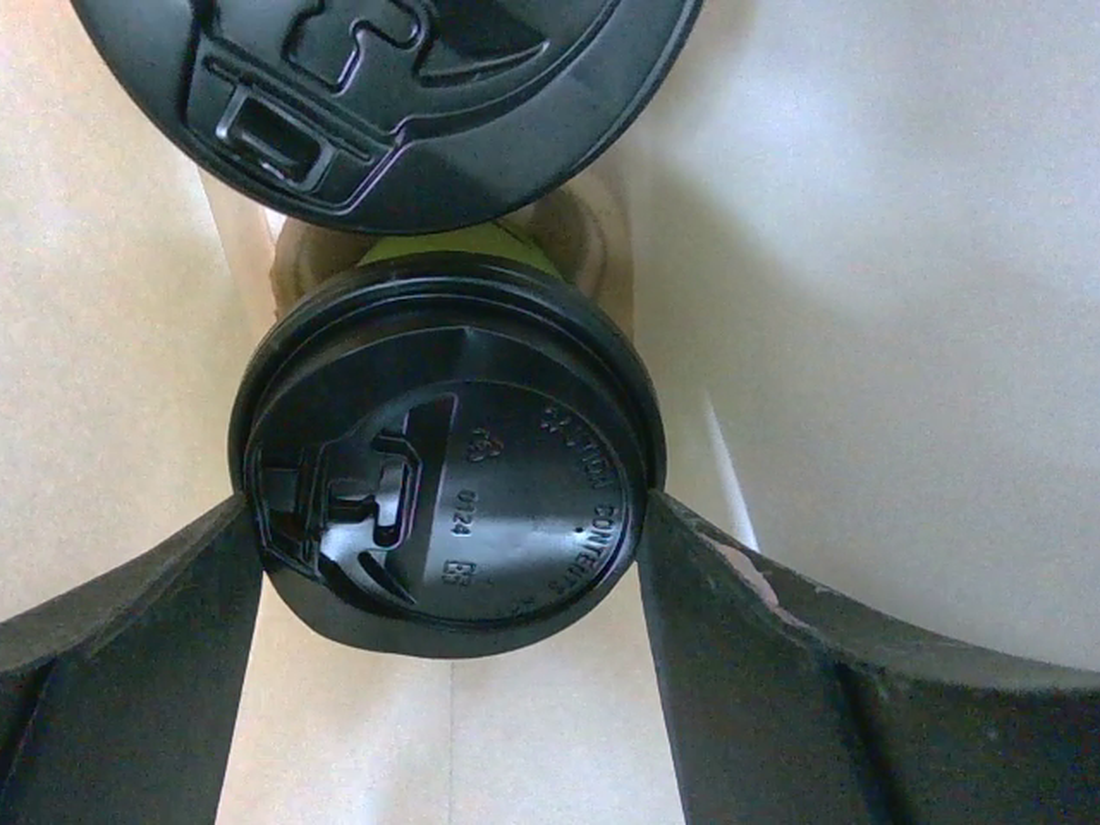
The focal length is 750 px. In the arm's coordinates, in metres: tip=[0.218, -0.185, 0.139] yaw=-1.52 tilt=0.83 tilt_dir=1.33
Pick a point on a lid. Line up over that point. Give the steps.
Lid: at (451, 451)
Where the gripper would land: (450, 507)
Gap right in the image ≈ 0.004 m
Gap up in the image ≈ 0.020 m
Image right, in the arm's axes = (cos(yaw), sin(yaw)) = (cos(-1.52), sin(-1.52)) = (0.051, -0.999)
Image up, in the arm's axes = (-sin(yaw), cos(yaw)) = (0.999, 0.051)
Move = gap right × image right + gap up × image up = 0.004 × (0.051, -0.999) + 0.020 × (0.999, 0.051) = (0.020, -0.003) m
Goal = tip + move = (0.218, -0.185) + (0.020, -0.003) = (0.238, -0.188) m
Distance to move = √(0.020² + (-0.003)²) = 0.02022 m
Lined up already (within 0.02 m)? 0.02022 ≥ 0.02, so no
